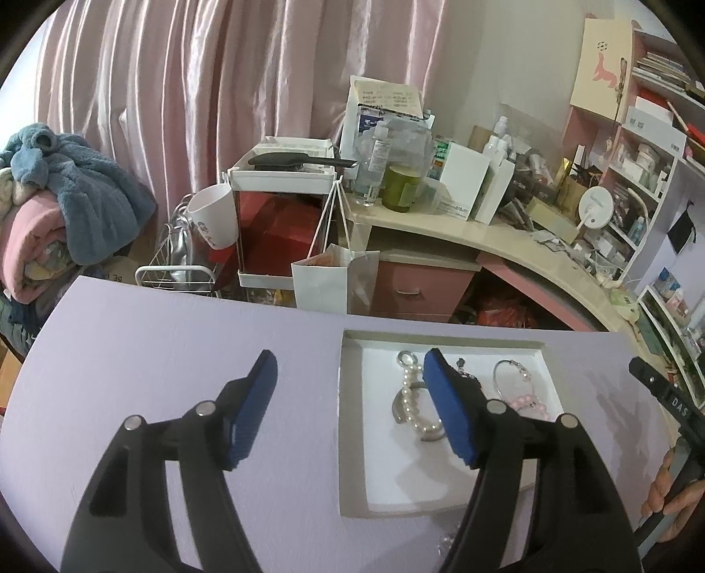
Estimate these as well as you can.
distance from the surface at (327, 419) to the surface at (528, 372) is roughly 28.0 cm
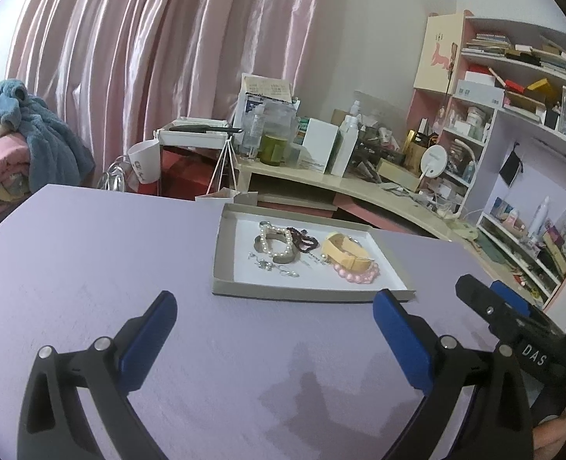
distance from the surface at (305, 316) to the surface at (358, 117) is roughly 104.6 cm
